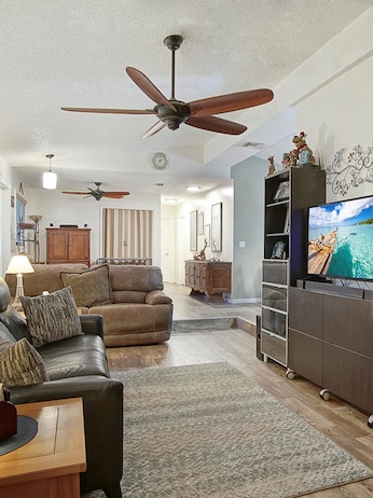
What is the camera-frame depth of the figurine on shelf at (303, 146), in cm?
364.8
